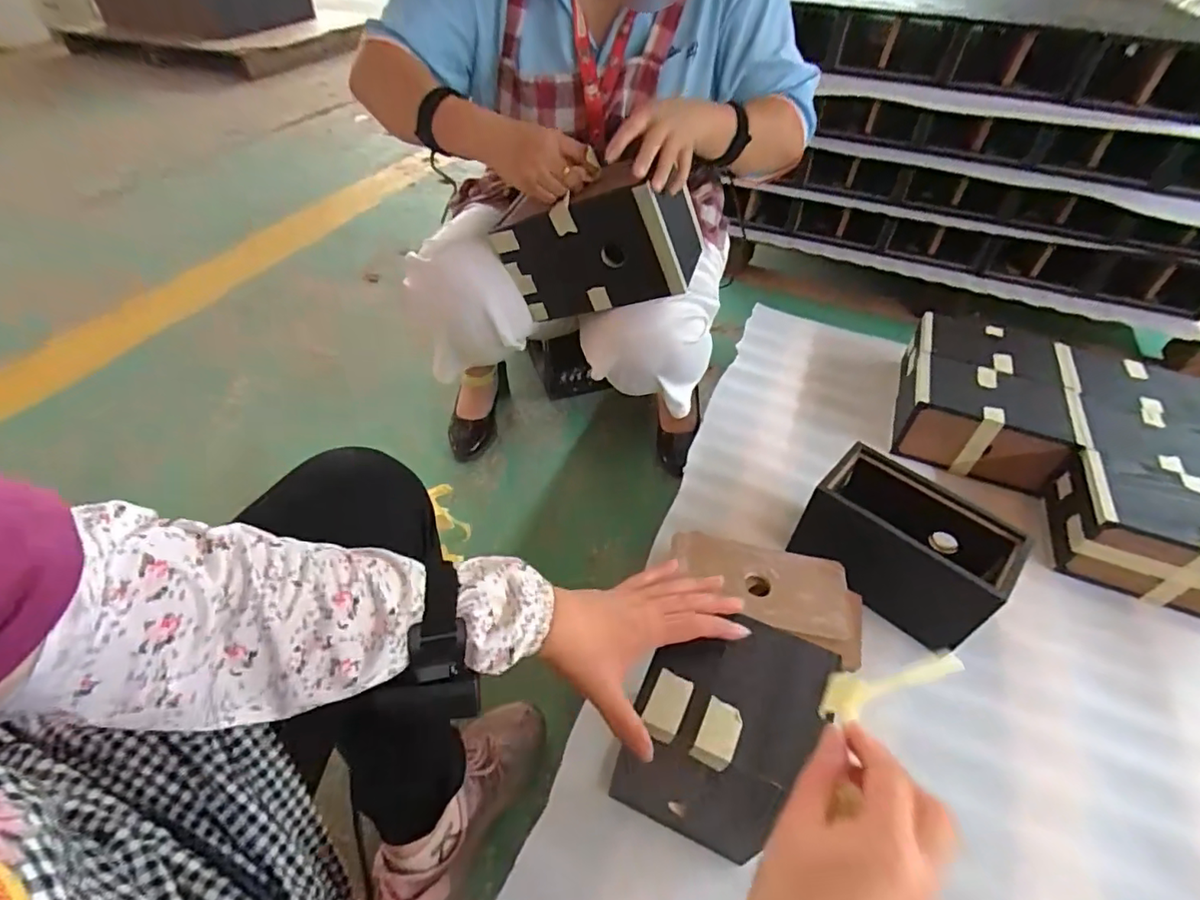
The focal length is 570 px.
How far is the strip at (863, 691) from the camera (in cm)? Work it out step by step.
Edges: (822, 697), (964, 669)
Real span ≈ 8.7 cm
Span in the image = √((964 - 822)² + (697 - 669)²) = 145 px
Depth = focal length · real span / span in the image = 570 · 8.7 / 145 = 34.2 cm
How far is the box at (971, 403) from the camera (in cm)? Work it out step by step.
Edges: (897, 391), (1075, 438)
Real span ≈ 30.3 cm
Span in the image = √((1075 - 897)² + (438 - 391)²) = 184 px
Depth = focal length · real span / span in the image = 570 · 30.3 / 184 = 93.9 cm
